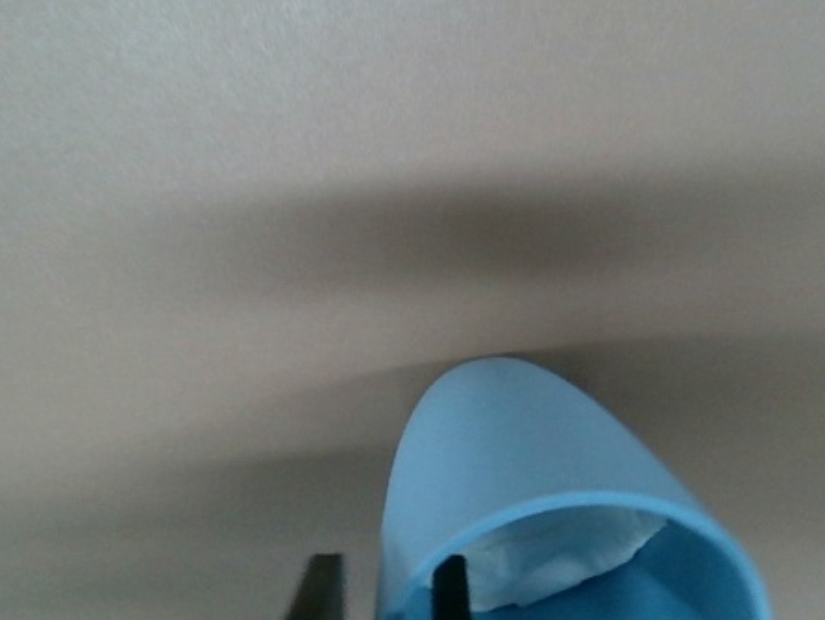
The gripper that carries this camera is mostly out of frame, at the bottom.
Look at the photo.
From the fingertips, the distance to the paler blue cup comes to forty-six millimetres.
